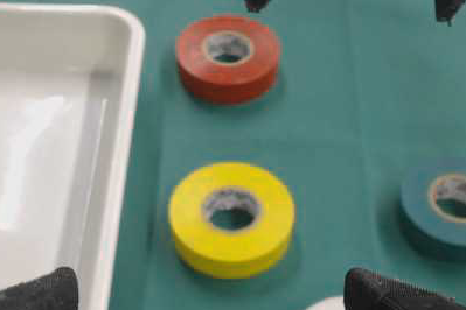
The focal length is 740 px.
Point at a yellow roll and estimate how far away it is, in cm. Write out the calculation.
Position in the image: (221, 253)
Edges: (169, 220), (293, 220)
Size in pixels = 293 - 169 = 124 px
True size: about 7.3 cm
Depth = focal length * true size / size in pixels = 740 * 7.3 / 124 = 43.6 cm
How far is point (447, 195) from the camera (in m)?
0.470
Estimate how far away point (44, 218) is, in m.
0.463
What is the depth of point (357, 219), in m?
0.465
